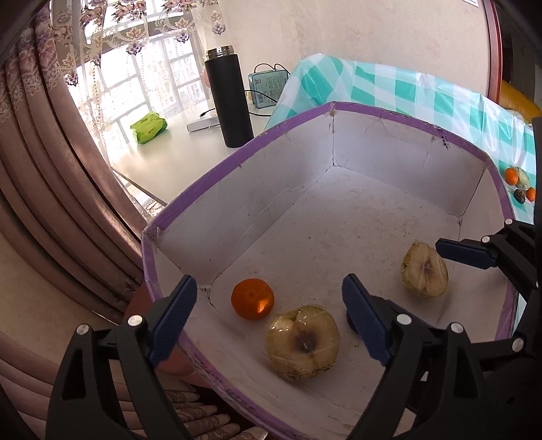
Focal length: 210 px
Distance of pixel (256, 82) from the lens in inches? Pixel (256, 82) sits about 21.7 inches away.
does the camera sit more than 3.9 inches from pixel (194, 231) yes
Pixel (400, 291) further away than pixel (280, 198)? no
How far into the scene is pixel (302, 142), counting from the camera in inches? Estimated at 10.2 inches.
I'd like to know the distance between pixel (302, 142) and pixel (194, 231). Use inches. I'd say 6.9 inches.
